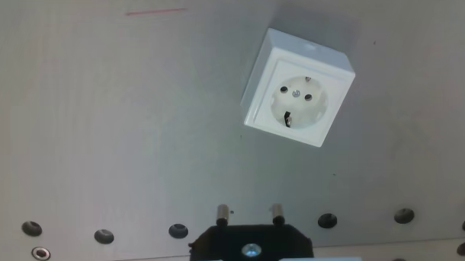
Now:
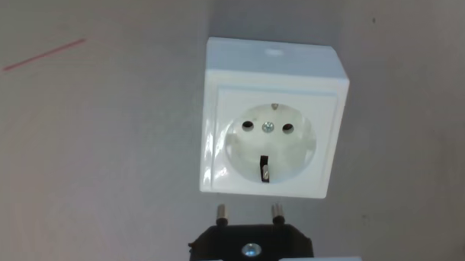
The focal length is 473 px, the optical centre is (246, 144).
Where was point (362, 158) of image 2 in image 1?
[343, 133]
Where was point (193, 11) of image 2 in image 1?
[263, 8]
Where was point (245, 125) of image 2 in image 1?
[282, 89]
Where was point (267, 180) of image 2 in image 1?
[289, 126]
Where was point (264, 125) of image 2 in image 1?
[293, 92]
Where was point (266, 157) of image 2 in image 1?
[289, 113]
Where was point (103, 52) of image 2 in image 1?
[196, 20]
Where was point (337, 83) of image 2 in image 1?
[348, 74]
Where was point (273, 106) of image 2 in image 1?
[306, 78]
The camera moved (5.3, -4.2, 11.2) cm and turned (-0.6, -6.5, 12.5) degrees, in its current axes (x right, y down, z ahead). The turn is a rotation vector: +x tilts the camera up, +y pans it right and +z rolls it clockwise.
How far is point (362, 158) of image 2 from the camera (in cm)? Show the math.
Same point in image 1: (343, 133)
Lens distortion: small
Corrected for the turn = (343, 133) rotated by (0.6, 6.5, -12.5) degrees = (395, 100)
Shift in y = 100 - 158 = -58 px
Pixels from centre = 100 - 144 = -44 px
Depth = (focal length × move down - pixels from centre × move ahead) / shift = (473 × (-4.2) - (-44) × 11.2) / (-58) = (-1986.6 - (-492.8)) / (-58) = -1493.8 / (-58) = 25.8 cm
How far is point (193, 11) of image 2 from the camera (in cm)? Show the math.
Same point in image 1: (263, 8)
Lens distortion: small
Corrected for the turn = (263, 8) rotated by (0.6, 6.5, -12.5) degrees = (286, -5)
Shift in x = 286 - 193 = 93 px
Pixels from centre = 286 - 246 = 40 px
Depth = (focal length × move right - pixels from centre × move ahead) / shift = (473 × 5.3 - 40 × 11.2) / 93 = (2506.9 - 448) / 93 = 2058.9 / 93 = 22.1 cm
